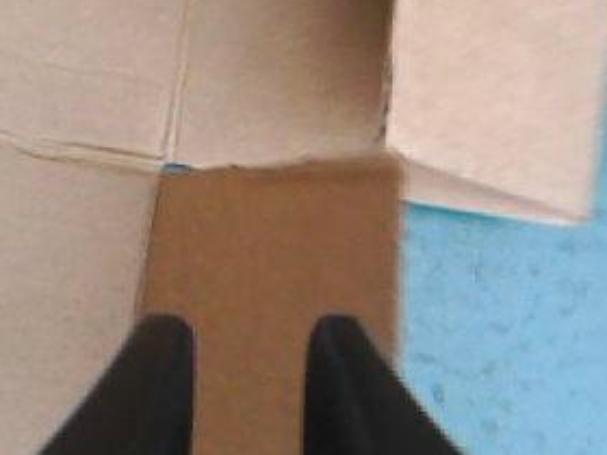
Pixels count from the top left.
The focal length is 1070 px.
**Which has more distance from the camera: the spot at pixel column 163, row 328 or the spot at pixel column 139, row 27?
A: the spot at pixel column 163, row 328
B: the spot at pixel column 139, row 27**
B

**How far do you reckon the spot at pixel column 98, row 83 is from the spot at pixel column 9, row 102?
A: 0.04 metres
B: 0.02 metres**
B

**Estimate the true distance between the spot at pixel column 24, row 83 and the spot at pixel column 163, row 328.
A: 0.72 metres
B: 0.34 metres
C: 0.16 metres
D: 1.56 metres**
C

